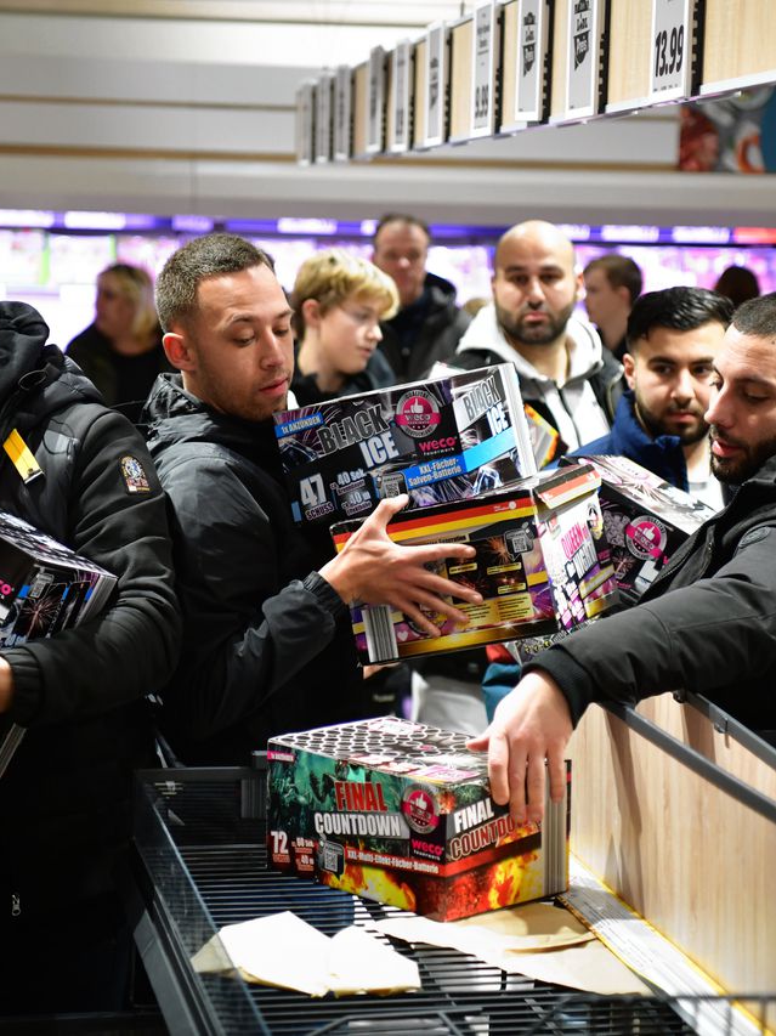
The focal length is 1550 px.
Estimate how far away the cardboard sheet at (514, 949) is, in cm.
185.7
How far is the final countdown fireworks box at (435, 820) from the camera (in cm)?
196.2
